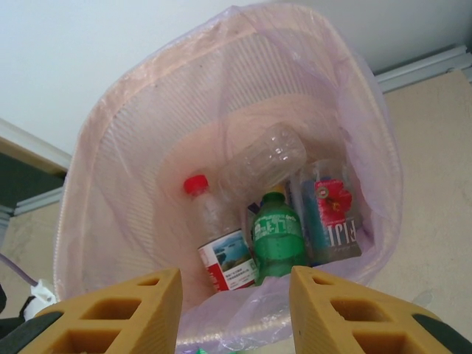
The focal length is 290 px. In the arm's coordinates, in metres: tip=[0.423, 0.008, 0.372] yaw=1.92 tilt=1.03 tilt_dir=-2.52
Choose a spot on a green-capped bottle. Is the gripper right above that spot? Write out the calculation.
Green-capped bottle: pixel (276, 232)
Where the gripper would land: (283, 297)
Offset right in the image ≈ -0.052 m
Offset up in the image ≈ 0.091 m
Image right, in the arm's axes = (cos(yaw), sin(yaw)) = (cos(1.92), sin(1.92)) = (-0.342, 0.940)
Image up, in the arm's axes = (-sin(yaw), cos(yaw)) = (-0.940, -0.342)
Move = offset right * image right + offset up * image up = -0.052 * (-0.342, 0.940) + 0.091 * (-0.940, -0.342) = (-0.068, -0.080) m
New position = tip + move = (0.423, 0.008) + (-0.068, -0.080) = (0.355, -0.072) m
Length of the move = sqrt((-0.068)^2 + (-0.080)^2) = 0.105 m
Lined up (within 0.02 m)? 0.105 >= 0.02, so no
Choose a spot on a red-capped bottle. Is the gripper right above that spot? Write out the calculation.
Red-capped bottle: pixel (221, 247)
Where the gripper would land: (283, 297)
Offset right in the image ≈ -0.118 m
Offset up in the image ≈ 0.077 m
Image right, in the arm's axes = (cos(yaw), sin(yaw)) = (cos(1.92), sin(1.92)) = (-0.342, 0.940)
Image up, in the arm's axes = (-sin(yaw), cos(yaw)) = (-0.940, -0.342)
Move = offset right * image right + offset up * image up = -0.118 * (-0.342, 0.940) + 0.077 * (-0.940, -0.342) = (-0.032, -0.137) m
New position = tip + move = (0.423, 0.008) + (-0.032, -0.137) = (0.391, -0.129) m
Length of the move = sqrt((-0.032)^2 + (-0.137)^2) = 0.141 m
Lined up (within 0.02 m)? 0.141 >= 0.02, so no
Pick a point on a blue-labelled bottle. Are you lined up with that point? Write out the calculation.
Blue-labelled bottle: pixel (332, 217)
Where the gripper would land: (283, 297)
Offset right in the image ≈ 0.012 m
Offset up in the image ≈ 0.100 m
Image right, in the arm's axes = (cos(yaw), sin(yaw)) = (cos(1.92), sin(1.92)) = (-0.342, 0.940)
Image up, in the arm's axes = (-sin(yaw), cos(yaw)) = (-0.940, -0.342)
Move = offset right * image right + offset up * image up = 0.012 * (-0.342, 0.940) + 0.100 * (-0.940, -0.342) = (-0.098, -0.023) m
New position = tip + move = (0.423, 0.008) + (-0.098, -0.023) = (0.325, -0.015) m
Length of the move = sqrt((-0.098)^2 + (-0.023)^2) = 0.101 m
Lined up (within 0.02 m)? 0.101 >= 0.02, so no
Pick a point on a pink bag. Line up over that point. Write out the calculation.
Pink bag: pixel (147, 110)
Where the gripper would land: (283, 297)
Offset right in the image ≈ -0.148 m
Offset up in the image ≈ 0.199 m
Image right, in the arm's axes = (cos(yaw), sin(yaw)) = (cos(1.92), sin(1.92)) = (-0.342, 0.940)
Image up, in the arm's axes = (-sin(yaw), cos(yaw)) = (-0.940, -0.342)
Move = offset right * image right + offset up * image up = -0.148 * (-0.342, 0.940) + 0.199 * (-0.940, -0.342) = (-0.136, -0.207) m
New position = tip + move = (0.423, 0.008) + (-0.136, -0.207) = (0.287, -0.199) m
Length of the move = sqrt((-0.136)^2 + (-0.207)^2) = 0.248 m
Lined up before the move (within 0.02 m)? 0.248 >= 0.02, so no
